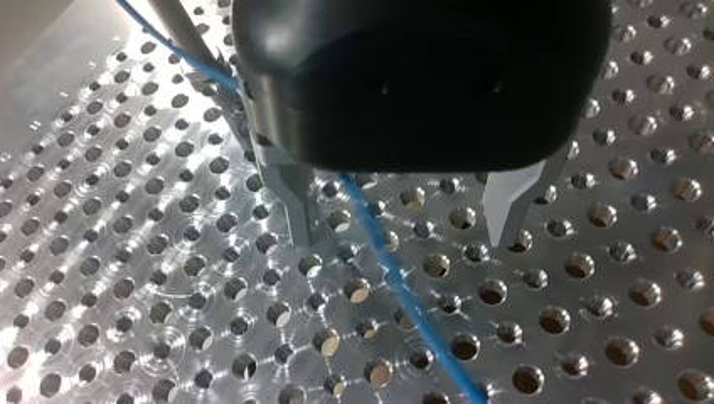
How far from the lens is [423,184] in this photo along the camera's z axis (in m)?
0.189

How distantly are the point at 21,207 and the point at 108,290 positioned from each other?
67 mm

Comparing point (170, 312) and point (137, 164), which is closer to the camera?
point (170, 312)

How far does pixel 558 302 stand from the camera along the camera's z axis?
6.32 inches

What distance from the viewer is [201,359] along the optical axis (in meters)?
0.175

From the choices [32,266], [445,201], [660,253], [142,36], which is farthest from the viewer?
[142,36]

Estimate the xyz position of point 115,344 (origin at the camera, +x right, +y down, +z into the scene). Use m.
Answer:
(-0.089, 0.045, 0.184)

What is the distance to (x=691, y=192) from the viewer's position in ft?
0.557

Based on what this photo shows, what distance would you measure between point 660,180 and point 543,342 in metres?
0.070

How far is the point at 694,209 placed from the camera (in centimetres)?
16.6

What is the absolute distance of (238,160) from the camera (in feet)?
0.695

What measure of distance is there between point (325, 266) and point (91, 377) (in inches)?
3.58

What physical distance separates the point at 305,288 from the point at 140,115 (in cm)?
12.2

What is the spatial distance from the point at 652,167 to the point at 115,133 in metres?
0.219

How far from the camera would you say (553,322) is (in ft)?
0.531

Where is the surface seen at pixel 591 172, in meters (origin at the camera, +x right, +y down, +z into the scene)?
(0.080, -0.016, 0.178)

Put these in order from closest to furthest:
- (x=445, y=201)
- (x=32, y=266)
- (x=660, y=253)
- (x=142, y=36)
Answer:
1. (x=660, y=253)
2. (x=445, y=201)
3. (x=32, y=266)
4. (x=142, y=36)

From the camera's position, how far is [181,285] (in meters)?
0.190

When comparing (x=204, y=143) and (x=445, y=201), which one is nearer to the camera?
(x=445, y=201)

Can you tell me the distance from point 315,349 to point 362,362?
0.017 meters

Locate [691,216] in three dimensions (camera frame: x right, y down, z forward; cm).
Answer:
(10.5, -0.1, 16.5)

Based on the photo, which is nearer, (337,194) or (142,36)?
(337,194)

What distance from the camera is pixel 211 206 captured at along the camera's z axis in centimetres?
20.4
